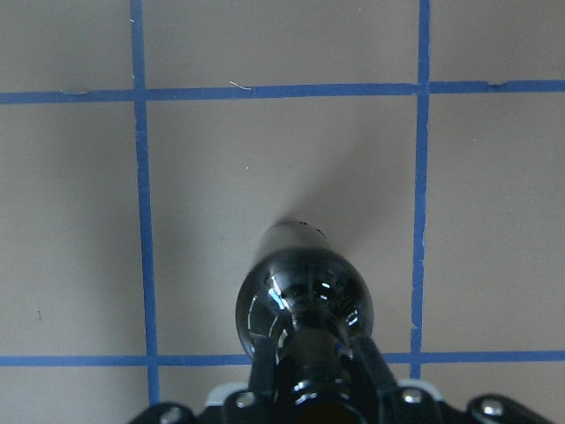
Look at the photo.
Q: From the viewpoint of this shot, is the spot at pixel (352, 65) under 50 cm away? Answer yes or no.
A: Yes.
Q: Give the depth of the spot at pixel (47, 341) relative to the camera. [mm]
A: 377 mm or so.
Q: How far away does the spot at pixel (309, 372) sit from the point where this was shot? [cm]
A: Approximately 13.6 cm.
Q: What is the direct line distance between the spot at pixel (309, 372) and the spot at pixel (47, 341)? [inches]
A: Straight line: 13.4 in.
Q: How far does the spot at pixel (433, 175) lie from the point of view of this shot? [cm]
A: About 35.4 cm.
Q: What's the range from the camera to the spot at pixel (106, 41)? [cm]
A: Its depth is about 34.6 cm.
